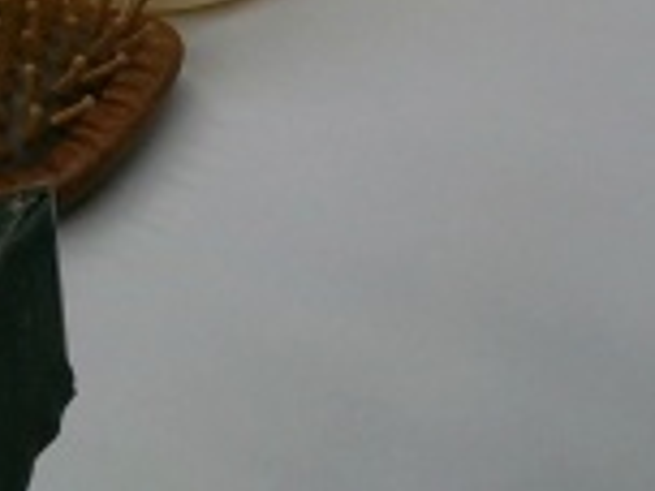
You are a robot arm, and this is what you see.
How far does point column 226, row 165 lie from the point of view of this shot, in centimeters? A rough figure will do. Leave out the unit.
24
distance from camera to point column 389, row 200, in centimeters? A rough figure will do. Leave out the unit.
22
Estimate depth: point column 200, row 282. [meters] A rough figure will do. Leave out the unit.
0.21
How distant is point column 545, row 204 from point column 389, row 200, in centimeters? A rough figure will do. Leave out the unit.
4
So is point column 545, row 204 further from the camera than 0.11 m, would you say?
Yes
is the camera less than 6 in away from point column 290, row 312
No
